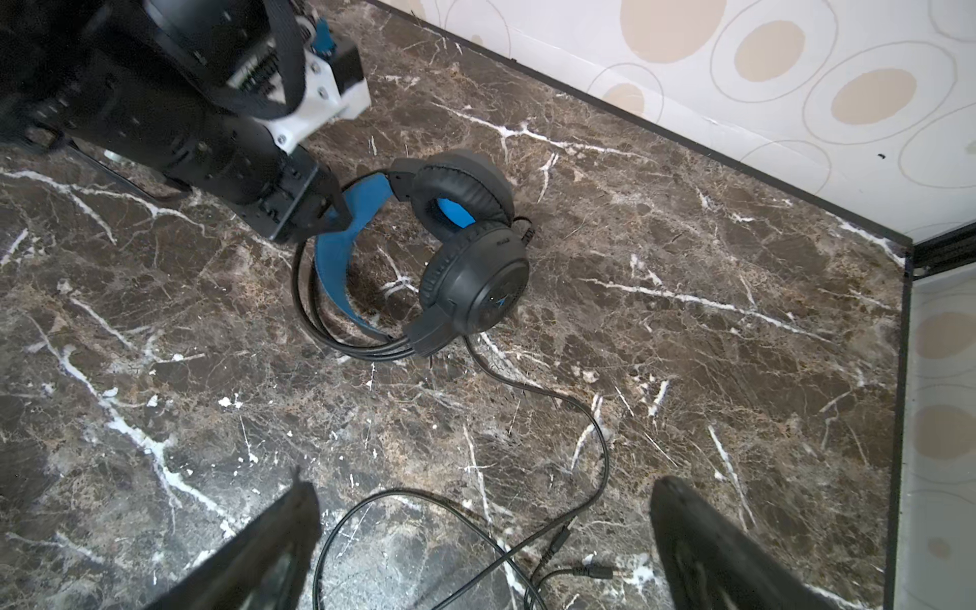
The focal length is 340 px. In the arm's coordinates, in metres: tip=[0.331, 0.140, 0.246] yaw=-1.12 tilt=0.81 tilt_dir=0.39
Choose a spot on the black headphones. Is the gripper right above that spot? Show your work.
Black headphones: pixel (455, 189)
Where the gripper would land: (469, 451)
Error right in the image ≈ -0.014 m
Error up in the image ≈ 0.176 m
Image right, in the arm's axes = (cos(yaw), sin(yaw)) = (cos(-1.12), sin(-1.12)) = (0.436, -0.900)
Image up, in the arm's axes = (-sin(yaw), cos(yaw)) = (0.900, 0.436)
Move = error right * image right + error up * image up = -0.014 * (0.436, -0.900) + 0.176 * (0.900, 0.436) = (0.152, 0.089) m
New position = tip + move = (0.331, 0.140) + (0.152, 0.089) = (0.483, 0.229) m
Distance to move = sqrt(0.152^2 + 0.089^2) = 0.176 m
Lined up (within 0.02 m)? 0.176 >= 0.02, so no
